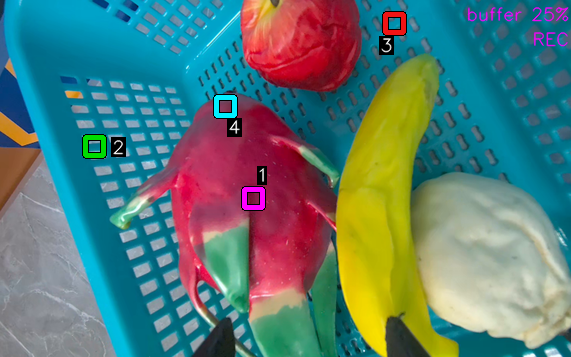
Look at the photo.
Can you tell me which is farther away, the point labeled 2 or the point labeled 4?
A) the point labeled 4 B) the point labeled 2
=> B
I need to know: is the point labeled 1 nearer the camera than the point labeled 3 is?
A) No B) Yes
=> B
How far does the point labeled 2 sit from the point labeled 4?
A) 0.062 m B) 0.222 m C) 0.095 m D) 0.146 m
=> C
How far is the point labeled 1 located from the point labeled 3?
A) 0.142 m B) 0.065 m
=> A
